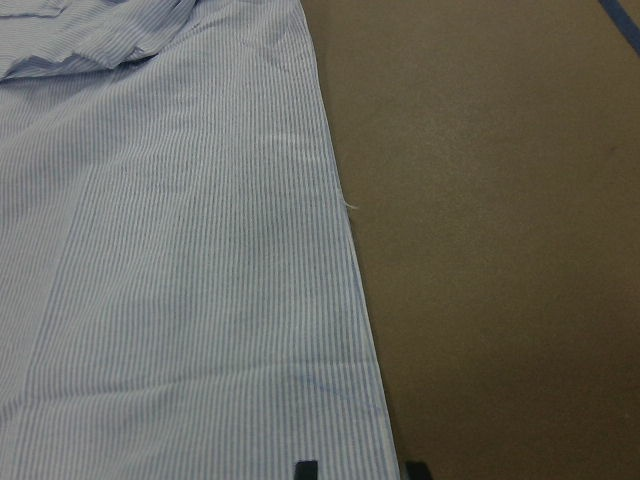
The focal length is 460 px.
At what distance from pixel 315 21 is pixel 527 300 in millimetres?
234

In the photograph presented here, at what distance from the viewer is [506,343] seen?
0.615ft

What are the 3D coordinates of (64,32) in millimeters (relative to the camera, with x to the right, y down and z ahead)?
(-189, -152, 339)

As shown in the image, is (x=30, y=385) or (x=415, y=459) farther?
(x=30, y=385)

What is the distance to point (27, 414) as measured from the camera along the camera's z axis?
204 mm

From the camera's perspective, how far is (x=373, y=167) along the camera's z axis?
9.68 inches

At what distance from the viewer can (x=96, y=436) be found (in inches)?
7.62

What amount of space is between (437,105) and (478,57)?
1.79 inches

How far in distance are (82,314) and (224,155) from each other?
11.2cm

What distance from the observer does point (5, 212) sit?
272 mm

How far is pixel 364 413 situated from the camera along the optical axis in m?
0.181

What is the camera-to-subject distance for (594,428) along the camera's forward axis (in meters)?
0.167

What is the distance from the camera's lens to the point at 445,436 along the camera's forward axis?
174 millimetres

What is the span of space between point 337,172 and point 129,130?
0.140 m

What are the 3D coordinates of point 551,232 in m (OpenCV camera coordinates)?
(0.104, -0.003, 0.209)

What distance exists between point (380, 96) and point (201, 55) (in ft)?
0.428

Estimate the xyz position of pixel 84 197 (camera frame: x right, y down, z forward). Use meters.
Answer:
(-0.137, -0.024, 0.268)

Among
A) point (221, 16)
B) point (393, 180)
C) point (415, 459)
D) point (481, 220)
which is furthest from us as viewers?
point (221, 16)

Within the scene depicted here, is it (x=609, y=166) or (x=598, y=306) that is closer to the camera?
(x=598, y=306)

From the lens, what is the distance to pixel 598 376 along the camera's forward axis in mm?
176

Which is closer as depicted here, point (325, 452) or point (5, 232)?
point (325, 452)

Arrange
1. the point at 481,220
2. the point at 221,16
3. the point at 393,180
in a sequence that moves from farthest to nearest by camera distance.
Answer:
1. the point at 221,16
2. the point at 393,180
3. the point at 481,220

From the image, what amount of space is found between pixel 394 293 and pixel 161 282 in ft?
0.370
